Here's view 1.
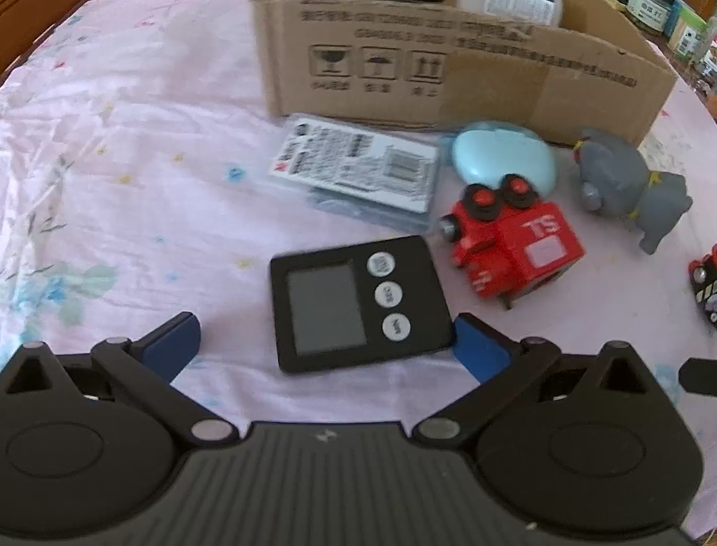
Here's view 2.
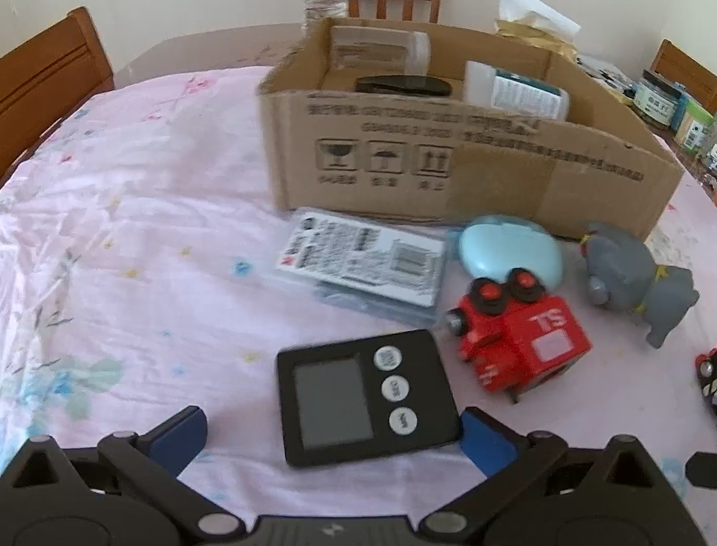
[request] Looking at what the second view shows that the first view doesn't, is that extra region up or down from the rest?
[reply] up
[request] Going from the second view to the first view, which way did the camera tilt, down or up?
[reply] down
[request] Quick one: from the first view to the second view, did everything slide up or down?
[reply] down
